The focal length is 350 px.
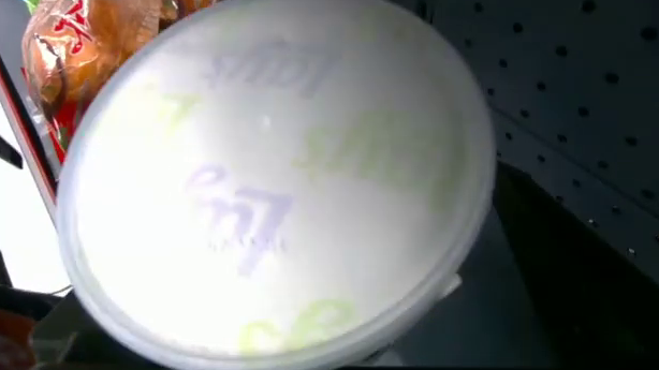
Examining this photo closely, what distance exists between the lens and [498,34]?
0.202m

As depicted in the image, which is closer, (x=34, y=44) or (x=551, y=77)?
(x=551, y=77)

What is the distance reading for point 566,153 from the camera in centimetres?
21.7

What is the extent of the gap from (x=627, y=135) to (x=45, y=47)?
405 mm

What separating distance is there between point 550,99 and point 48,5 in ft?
1.242

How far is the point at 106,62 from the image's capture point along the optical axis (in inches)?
11.32

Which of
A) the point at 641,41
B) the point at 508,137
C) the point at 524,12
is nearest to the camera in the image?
the point at 641,41

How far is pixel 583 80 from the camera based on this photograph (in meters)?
0.181

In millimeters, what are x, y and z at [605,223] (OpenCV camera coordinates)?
(176, 25, 227)

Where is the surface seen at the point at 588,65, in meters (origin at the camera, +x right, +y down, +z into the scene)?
(0.127, -0.058, 0.174)

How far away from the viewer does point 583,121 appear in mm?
195

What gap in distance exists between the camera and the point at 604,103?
180 mm

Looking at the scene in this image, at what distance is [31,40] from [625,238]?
46.5 centimetres

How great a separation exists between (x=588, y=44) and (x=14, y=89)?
20.38 inches

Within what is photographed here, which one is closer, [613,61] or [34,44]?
[613,61]

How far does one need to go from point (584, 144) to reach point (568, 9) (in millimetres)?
79

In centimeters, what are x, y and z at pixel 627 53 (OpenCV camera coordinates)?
(13.1, -5.8, 15.7)

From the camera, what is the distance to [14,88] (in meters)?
0.382

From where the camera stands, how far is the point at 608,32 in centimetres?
15.8

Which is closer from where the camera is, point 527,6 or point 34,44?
point 527,6

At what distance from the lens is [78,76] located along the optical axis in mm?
288

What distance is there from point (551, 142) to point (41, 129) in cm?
44.7

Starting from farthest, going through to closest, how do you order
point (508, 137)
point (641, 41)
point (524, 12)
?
point (508, 137) → point (524, 12) → point (641, 41)
